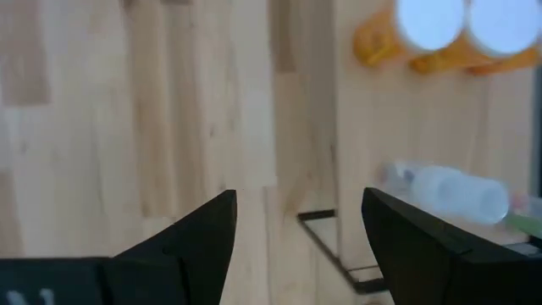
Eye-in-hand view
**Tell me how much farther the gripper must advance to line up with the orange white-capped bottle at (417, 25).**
The fingertips would draw even with the orange white-capped bottle at (417, 25) after a forward move of 83 millimeters.

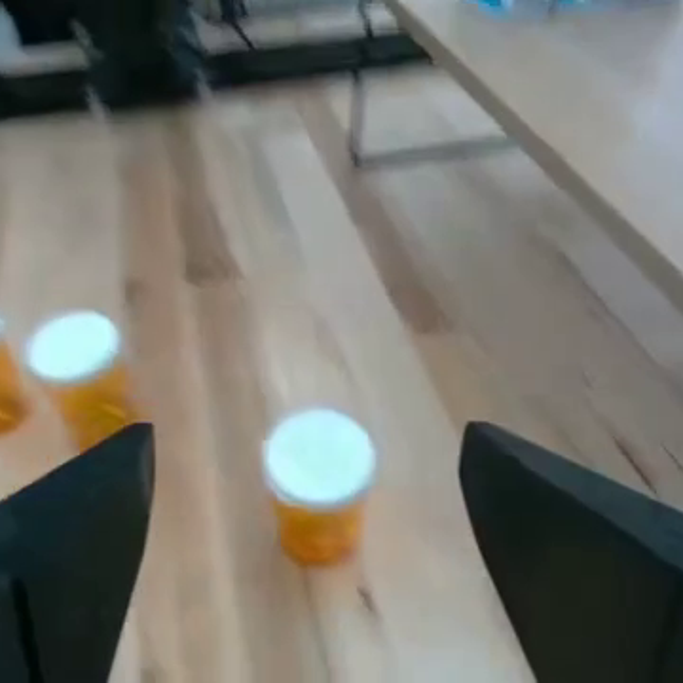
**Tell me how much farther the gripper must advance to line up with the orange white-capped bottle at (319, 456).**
The fingertips would draw even with the orange white-capped bottle at (319, 456) after a forward move of 124 millimeters.

